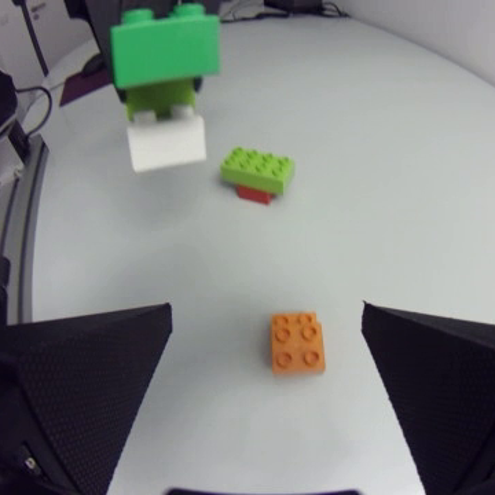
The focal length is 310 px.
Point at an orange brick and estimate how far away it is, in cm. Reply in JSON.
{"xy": [297, 343], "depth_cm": 18.0}
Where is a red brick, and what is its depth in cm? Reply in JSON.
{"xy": [253, 195], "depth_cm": 30.4}
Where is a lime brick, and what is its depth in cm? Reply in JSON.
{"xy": [259, 164], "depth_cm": 28.1}
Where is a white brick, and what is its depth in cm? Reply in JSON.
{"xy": [169, 142], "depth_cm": 11.6}
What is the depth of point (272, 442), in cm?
17.3
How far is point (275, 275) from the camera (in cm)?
25.5
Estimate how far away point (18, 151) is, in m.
0.322
